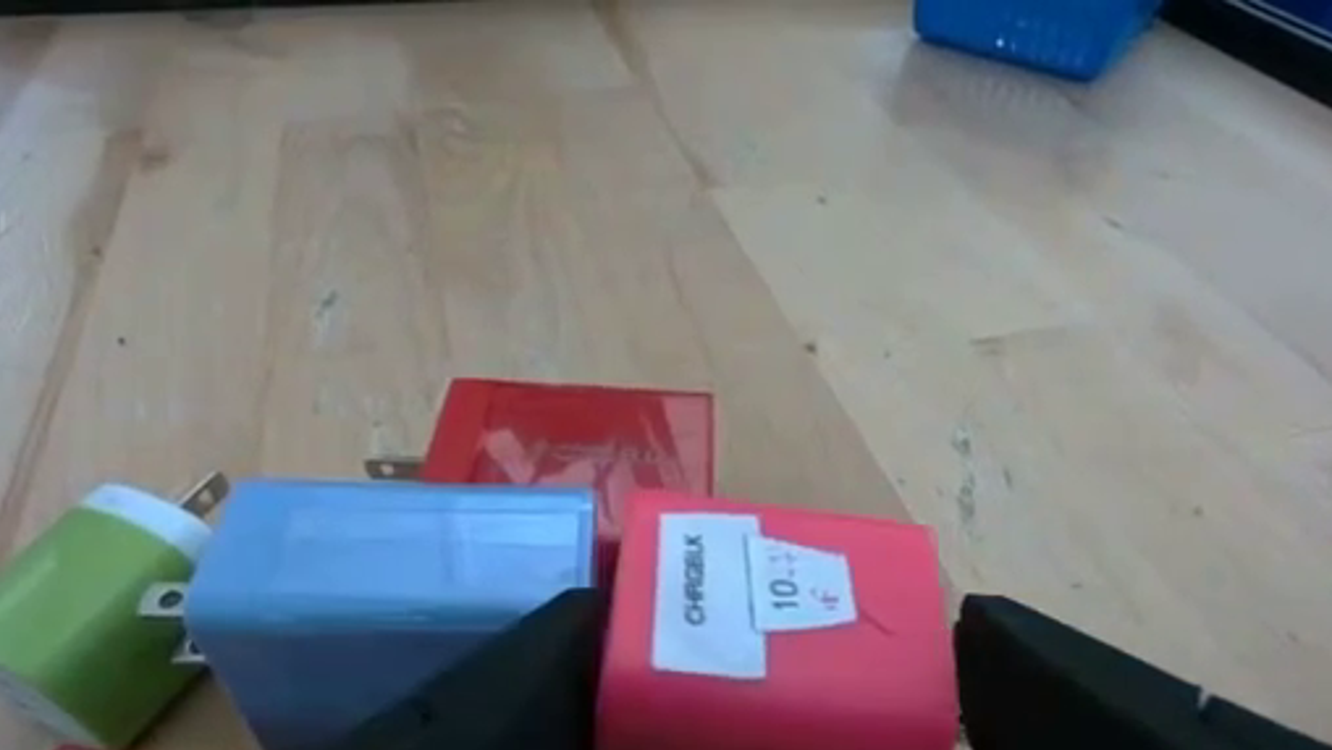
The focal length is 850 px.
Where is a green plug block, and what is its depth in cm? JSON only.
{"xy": [72, 617], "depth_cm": 13.2}
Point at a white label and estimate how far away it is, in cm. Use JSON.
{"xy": [751, 654], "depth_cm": 9.3}
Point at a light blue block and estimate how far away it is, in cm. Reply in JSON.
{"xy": [384, 591], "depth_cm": 11.8}
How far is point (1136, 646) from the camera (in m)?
0.171
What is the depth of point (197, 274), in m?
0.243
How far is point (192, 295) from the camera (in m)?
0.236
